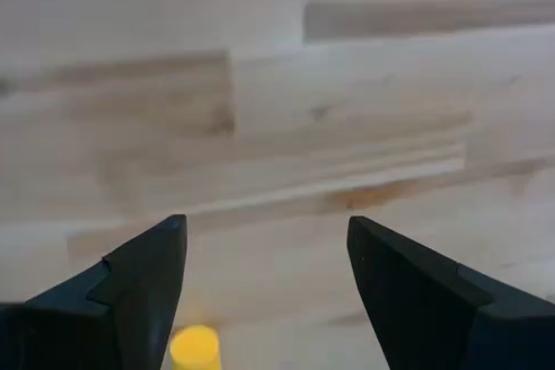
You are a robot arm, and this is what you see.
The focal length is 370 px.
**How far off is the yellow cylinder at <194, 343> from the hand's fingertips? A rough figure will do.**
~0.15 metres

